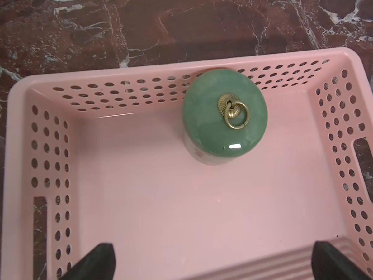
Relative to the gripper, the pink basket at (17,140) is on the left.
For a straight-on approach to the green tea canister at (224,115), shift the end effector 10 millimetres right and 19 millimetres up.
According to the wrist camera, the pink basket at (17,140) sits relative to the claw's center line at 8 millimetres up.
Measured along the approach axis, the fingertips are short of the green tea canister at (224,115) by 103 millimetres.
